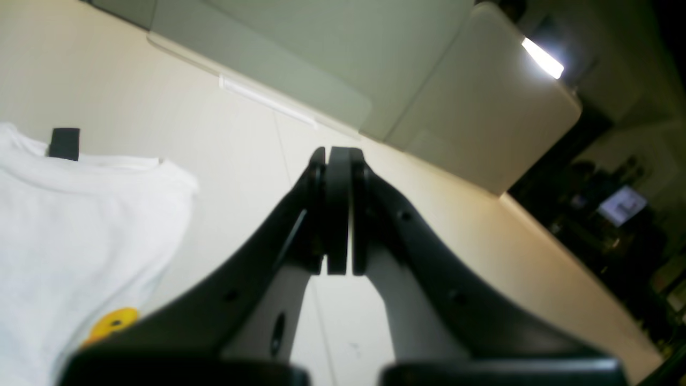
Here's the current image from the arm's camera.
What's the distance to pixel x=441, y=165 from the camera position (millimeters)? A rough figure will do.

1085 mm

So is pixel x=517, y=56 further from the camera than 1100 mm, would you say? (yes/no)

no

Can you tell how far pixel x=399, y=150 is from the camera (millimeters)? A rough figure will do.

973 mm

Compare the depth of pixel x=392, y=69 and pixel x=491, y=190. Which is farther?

pixel x=491, y=190

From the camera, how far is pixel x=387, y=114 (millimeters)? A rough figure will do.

891 mm

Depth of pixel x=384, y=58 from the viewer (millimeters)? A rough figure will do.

783 mm

